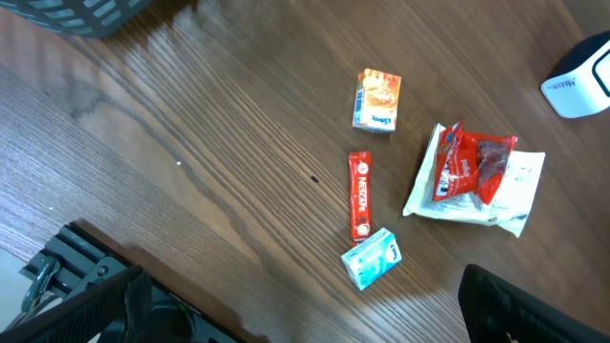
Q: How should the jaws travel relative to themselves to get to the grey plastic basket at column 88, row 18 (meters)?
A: 0.19 left, then 0.08 up, then 0.23 forward
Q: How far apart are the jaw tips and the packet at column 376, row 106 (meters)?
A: 0.34
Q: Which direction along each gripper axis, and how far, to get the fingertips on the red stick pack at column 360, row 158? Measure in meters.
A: 0.07 right, then 0.09 down, then 0.31 forward
